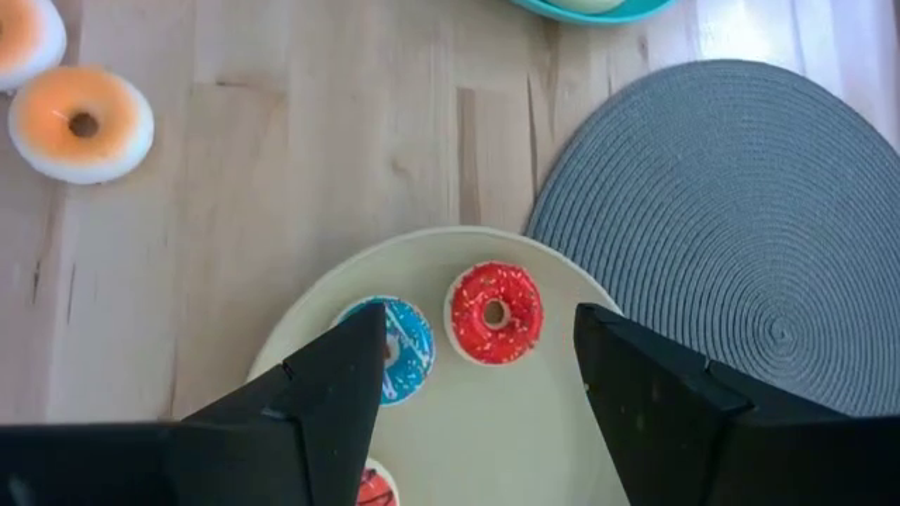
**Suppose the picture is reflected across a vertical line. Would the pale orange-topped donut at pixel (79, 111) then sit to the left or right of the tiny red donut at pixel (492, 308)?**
right

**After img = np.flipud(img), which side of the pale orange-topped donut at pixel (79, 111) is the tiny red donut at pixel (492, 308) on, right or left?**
right

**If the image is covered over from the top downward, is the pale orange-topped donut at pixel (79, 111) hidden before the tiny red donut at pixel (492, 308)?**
yes

